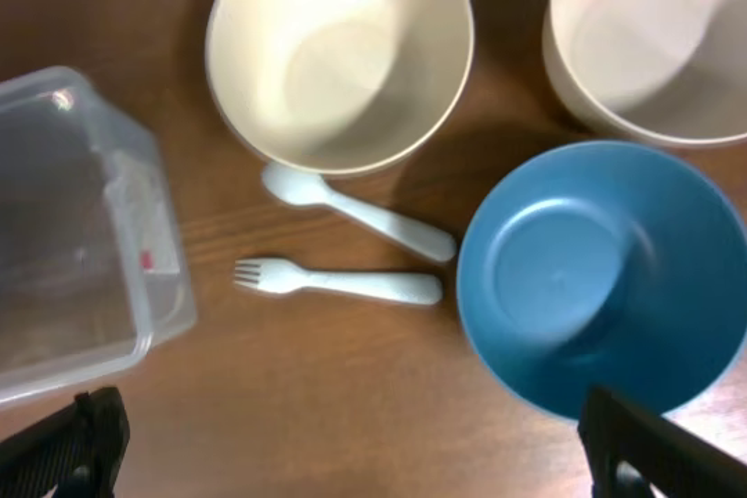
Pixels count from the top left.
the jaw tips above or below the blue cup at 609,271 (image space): below
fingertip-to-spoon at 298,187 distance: 10.4 in
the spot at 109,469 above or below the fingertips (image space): below
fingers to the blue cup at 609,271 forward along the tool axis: 8.4 in
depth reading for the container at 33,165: 14.8 in
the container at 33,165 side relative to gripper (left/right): left
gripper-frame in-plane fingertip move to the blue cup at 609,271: right: 7.5 in, down: 3.0 in
